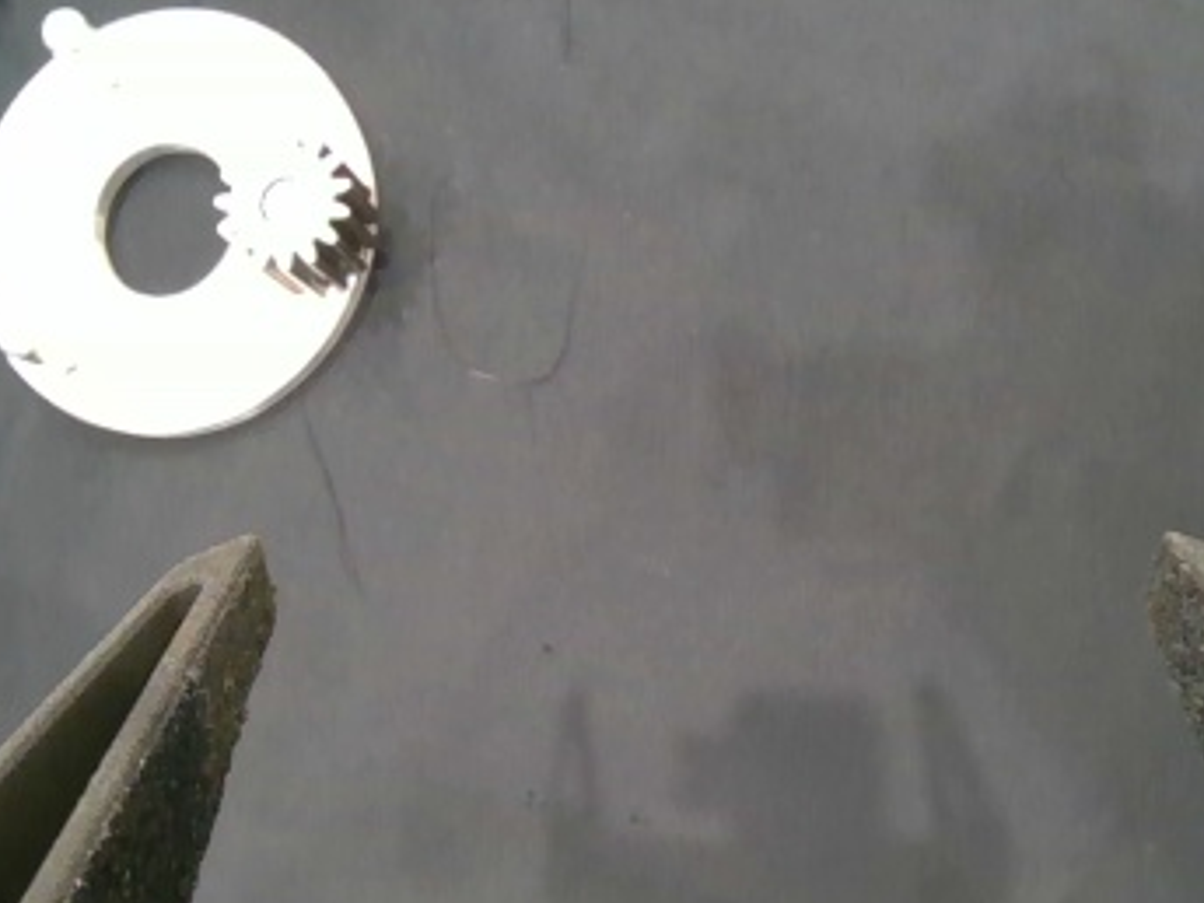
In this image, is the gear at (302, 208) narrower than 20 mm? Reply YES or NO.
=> NO
